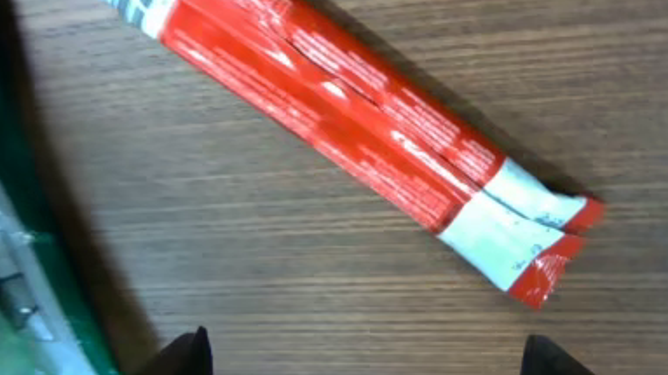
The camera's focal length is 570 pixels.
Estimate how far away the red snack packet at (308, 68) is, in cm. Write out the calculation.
True size ≈ 2.6 cm
Opposite edges: (274, 117), (338, 28)
Size in the image = √((338 − 274)² + (117 − 28)²) = 110 px
Distance = focal length × true size / size in the image = 570 × 2.6 / 110 = 13.5 cm
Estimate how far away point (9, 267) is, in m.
0.156
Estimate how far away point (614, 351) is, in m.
0.157
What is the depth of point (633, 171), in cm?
13.8
